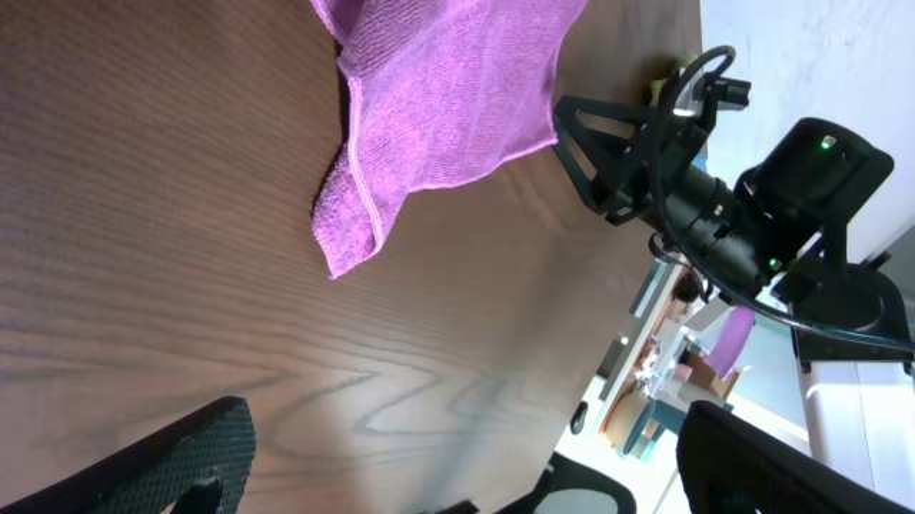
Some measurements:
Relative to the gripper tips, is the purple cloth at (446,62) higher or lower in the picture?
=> The purple cloth at (446,62) is higher in the picture.
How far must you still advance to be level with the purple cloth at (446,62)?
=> Something like 224 millimetres.
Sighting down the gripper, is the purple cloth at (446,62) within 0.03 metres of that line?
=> no
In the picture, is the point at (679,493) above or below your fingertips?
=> In the picture, the point at (679,493) is below the fingertips.
